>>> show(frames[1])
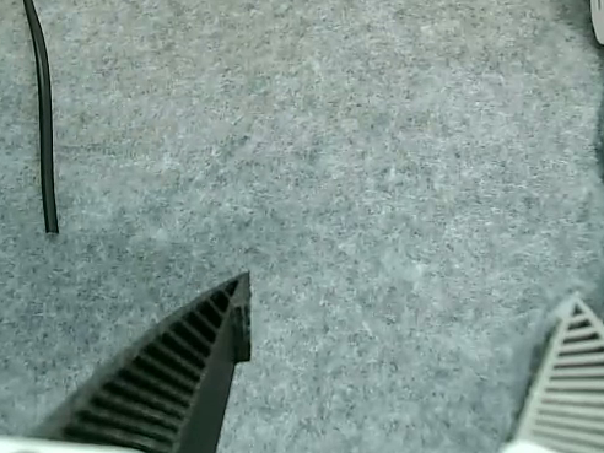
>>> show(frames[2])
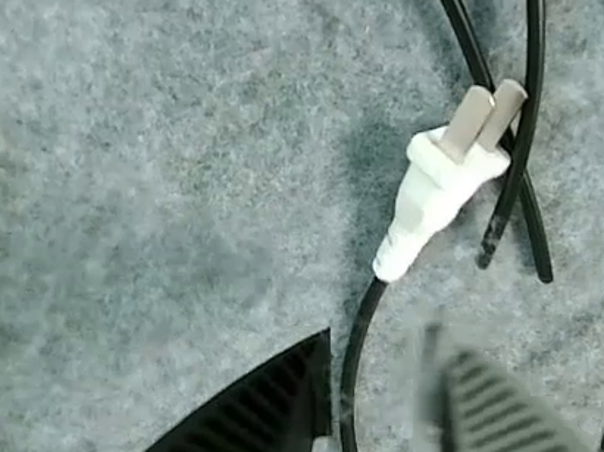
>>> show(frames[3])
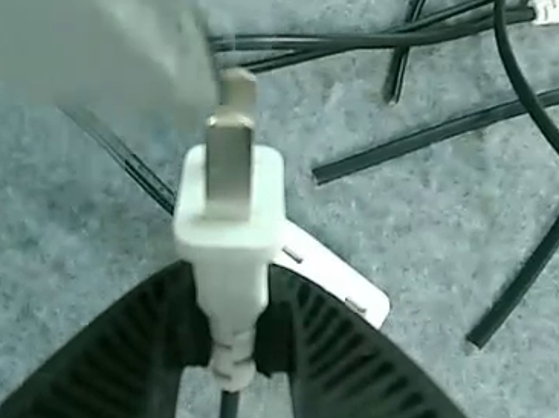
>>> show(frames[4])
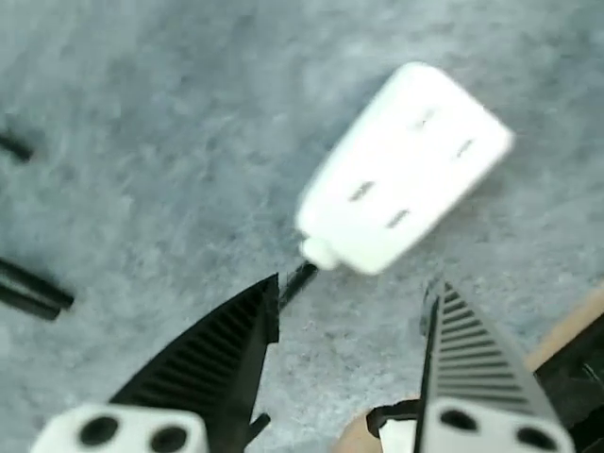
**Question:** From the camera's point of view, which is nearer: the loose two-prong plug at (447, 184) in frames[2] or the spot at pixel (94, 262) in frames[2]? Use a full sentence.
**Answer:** For the loose two-prong plug at (447, 184) in frames[2] versus the spot at pixel (94, 262) in frames[2], closer to the camera is the loose two-prong plug at (447, 184) in frames[2].

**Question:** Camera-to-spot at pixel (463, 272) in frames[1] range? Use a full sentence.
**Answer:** The distance between the camera and the spot at pixel (463, 272) in frames[1] comes out to 21.5 centimetres.

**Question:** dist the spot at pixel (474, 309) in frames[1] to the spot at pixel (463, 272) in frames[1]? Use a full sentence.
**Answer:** The direct distance between the spot at pixel (474, 309) in frames[1] and the spot at pixel (463, 272) in frames[1] works out to 1.5 centimetres.

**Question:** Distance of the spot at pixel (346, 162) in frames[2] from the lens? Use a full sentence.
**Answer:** From the look of it, the spot at pixel (346, 162) in frames[2] is 14.8 centimetres from the camera.

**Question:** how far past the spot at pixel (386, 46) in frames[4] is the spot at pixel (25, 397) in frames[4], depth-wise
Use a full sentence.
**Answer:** Along the optical axis, the spot at pixel (25, 397) in frames[4] is offset behind the spot at pixel (386, 46) in frames[4] by 7.3 centimetres.

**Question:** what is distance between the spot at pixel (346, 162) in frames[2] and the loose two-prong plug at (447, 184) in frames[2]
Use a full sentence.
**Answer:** In the real scene, the spot at pixel (346, 162) in frames[2] and the loose two-prong plug at (447, 184) in frames[2] are separated by 2.5 centimetres, point to point.

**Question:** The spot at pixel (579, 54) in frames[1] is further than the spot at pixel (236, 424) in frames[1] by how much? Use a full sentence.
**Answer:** Subtracting the depth of the spot at pixel (236, 424) in frames[1] from that of the spot at pixel (579, 54) in frames[1] gives 5.0 centimetres.

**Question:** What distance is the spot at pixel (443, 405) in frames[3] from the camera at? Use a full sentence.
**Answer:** Along the camera's viewing axis, the spot at pixel (443, 405) in frames[3] is 9.0 centimetres out.

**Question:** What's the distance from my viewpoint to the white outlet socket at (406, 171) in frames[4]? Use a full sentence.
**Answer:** The camera sees the white outlet socket at (406, 171) in frames[4] at a depth of 9.9 centimetres.

